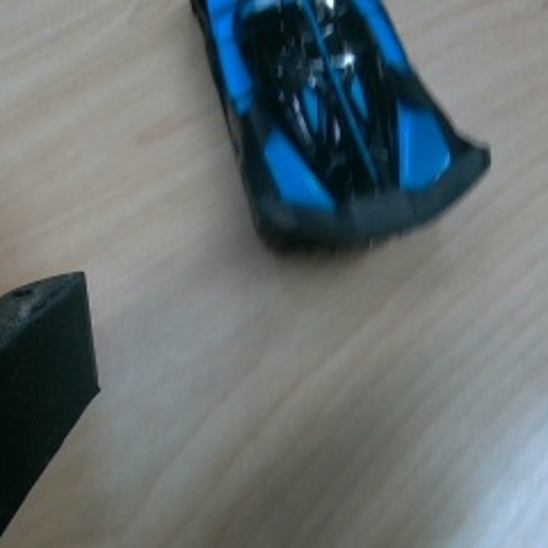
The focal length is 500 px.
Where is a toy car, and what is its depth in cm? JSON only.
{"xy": [359, 163], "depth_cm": 14.3}
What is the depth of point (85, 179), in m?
0.18
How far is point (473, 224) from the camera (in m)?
0.17
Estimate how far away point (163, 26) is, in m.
0.20
